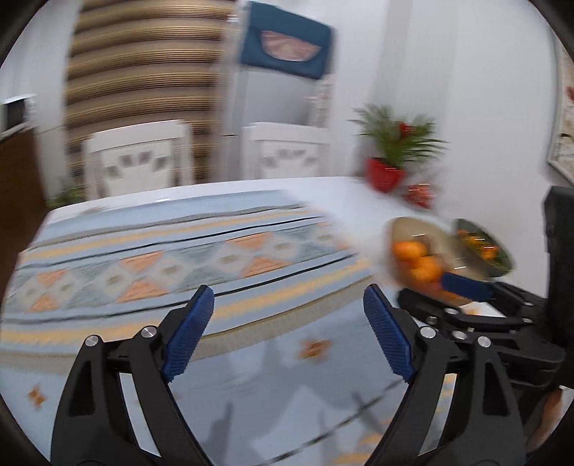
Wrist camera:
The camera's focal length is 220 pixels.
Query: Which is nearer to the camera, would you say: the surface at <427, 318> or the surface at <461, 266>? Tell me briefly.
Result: The surface at <427, 318>.
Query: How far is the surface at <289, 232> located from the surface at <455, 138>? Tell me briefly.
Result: roughly 28.8 inches
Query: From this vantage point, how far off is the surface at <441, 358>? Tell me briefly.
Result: Maybe 2.0 inches.
